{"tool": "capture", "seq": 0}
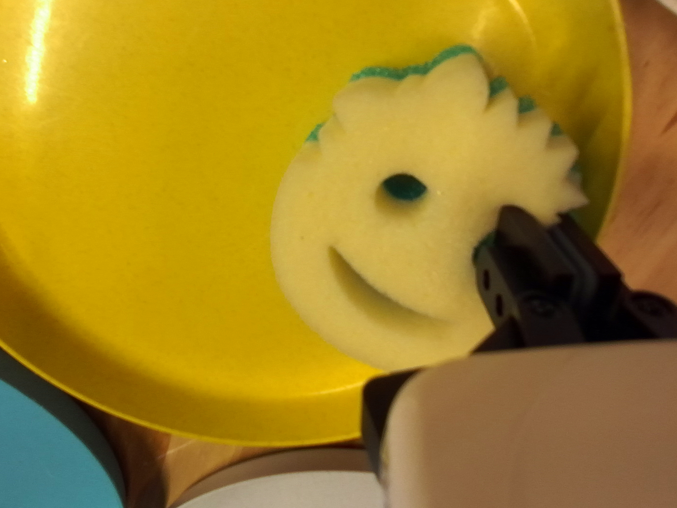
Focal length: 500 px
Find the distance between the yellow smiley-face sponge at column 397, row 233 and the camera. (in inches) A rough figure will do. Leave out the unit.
6
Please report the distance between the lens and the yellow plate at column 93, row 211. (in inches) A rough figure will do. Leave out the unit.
8
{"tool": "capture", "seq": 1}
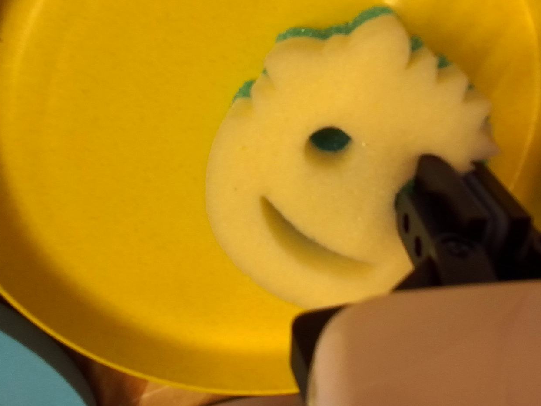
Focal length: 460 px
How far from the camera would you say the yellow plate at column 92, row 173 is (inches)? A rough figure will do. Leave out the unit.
8
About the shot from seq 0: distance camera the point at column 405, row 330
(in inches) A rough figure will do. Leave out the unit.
7
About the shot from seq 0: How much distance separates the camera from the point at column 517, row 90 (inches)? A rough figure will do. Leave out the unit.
7
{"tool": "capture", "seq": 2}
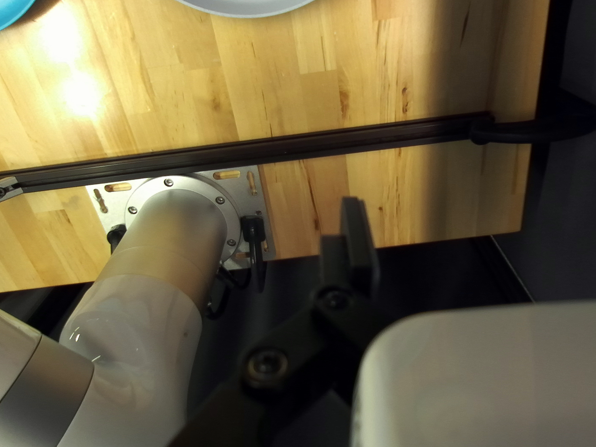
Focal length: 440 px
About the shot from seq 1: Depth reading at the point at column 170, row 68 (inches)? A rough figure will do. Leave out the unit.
7
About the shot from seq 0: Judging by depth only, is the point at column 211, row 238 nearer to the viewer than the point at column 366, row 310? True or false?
False
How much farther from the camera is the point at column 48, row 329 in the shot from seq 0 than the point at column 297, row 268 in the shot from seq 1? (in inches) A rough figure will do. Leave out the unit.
2
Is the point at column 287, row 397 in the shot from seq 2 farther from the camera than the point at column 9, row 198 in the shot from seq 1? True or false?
False
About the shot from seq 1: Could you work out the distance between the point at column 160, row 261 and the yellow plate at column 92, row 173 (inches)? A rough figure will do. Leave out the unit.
2
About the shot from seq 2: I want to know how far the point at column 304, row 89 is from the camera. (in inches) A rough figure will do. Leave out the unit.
17
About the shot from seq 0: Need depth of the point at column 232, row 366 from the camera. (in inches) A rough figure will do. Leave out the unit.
9
